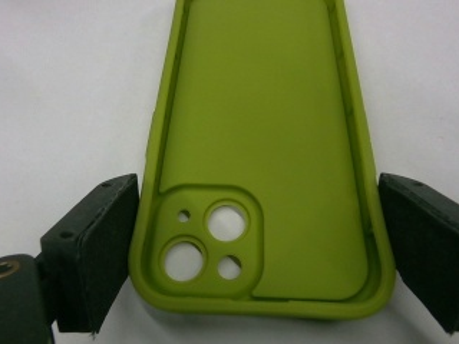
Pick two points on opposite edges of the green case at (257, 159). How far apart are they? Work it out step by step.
Actual size ≈ 6.9 cm
Endpoints: (147, 159), (372, 159)
Size in pixels = 372 - 147 = 225 px
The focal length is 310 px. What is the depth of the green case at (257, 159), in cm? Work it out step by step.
Depth = focal length * actual size / size in pixels = 310 * 6.9 / 225 = 9.5 cm
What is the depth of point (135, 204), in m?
0.090
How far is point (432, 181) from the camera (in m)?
0.113
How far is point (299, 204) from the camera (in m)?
0.095
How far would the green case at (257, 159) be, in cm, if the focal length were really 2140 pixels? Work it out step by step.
Depth = focal length * actual size / size in pixels = 2140 * 6.9 / 225 = 65.6 cm
